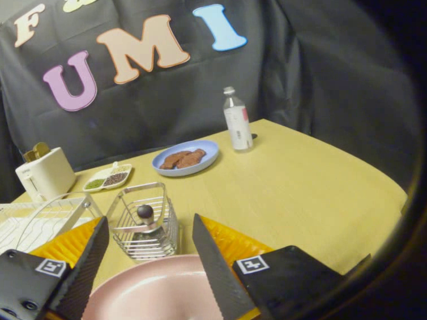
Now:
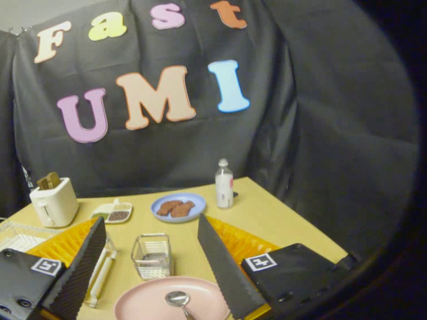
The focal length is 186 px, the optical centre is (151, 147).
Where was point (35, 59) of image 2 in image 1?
[16, 44]
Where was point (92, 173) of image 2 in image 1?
[90, 141]
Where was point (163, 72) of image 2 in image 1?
[145, 23]
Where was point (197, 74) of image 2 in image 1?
[182, 21]
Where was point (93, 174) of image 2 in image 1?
[91, 142]
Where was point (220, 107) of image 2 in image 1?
[215, 46]
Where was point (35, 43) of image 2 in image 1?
[13, 30]
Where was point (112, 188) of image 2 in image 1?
[114, 156]
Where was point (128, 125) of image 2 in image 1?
[118, 80]
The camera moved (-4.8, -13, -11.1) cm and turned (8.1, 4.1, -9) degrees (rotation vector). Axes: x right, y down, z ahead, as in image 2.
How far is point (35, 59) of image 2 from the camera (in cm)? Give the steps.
Match in image 1: (16, 44)
Lens distortion: too large to triangulate
Estimated depth ~ 96.0 cm
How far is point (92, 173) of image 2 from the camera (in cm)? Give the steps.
Match in image 1: (90, 141)
Lens distortion: too large to triangulate
Estimated depth ~ 102.2 cm
